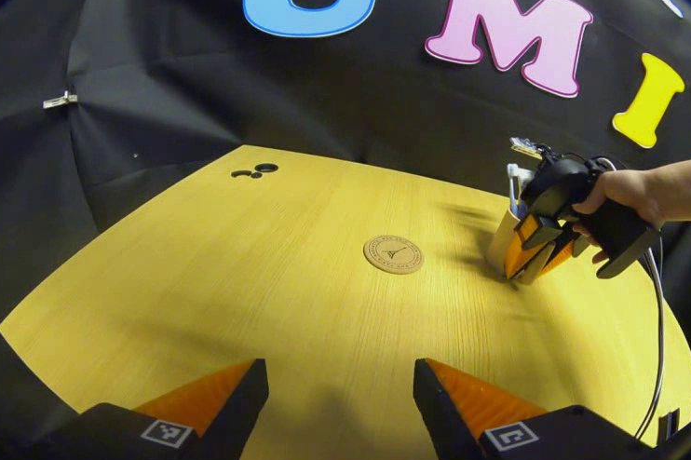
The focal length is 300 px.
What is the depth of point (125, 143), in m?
0.582
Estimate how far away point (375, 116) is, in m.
0.641
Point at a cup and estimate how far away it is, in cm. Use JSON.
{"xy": [501, 234], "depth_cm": 41.3}
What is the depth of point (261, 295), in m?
0.339
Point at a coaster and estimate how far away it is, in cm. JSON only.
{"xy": [392, 253], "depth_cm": 44.4}
